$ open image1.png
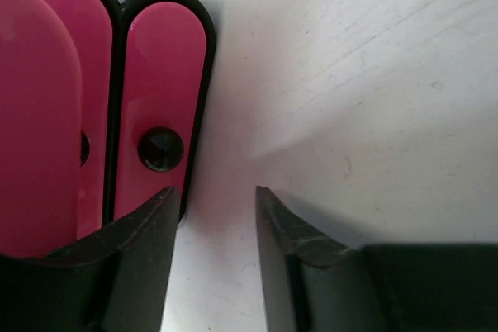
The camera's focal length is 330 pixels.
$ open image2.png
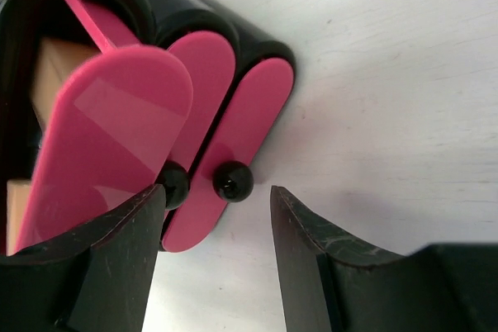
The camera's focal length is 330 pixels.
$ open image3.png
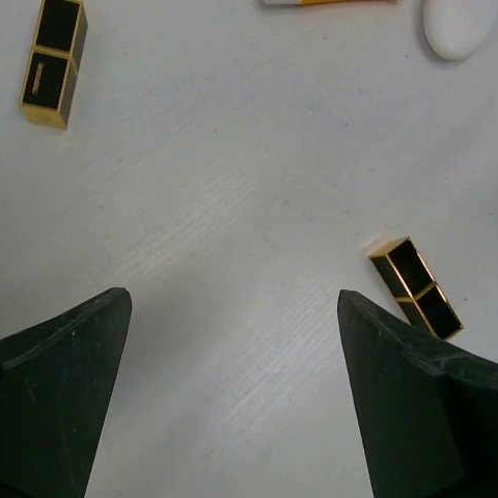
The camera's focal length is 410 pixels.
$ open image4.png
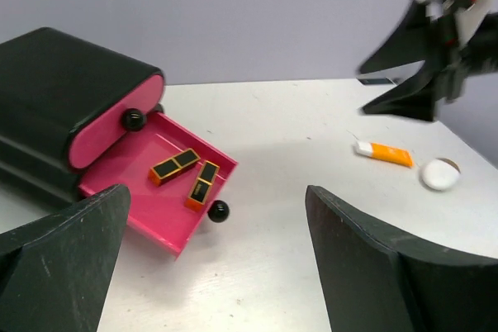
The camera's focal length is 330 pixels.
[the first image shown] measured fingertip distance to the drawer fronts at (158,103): 10cm
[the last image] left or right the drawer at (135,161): Left
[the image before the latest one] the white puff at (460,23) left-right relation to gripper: Right
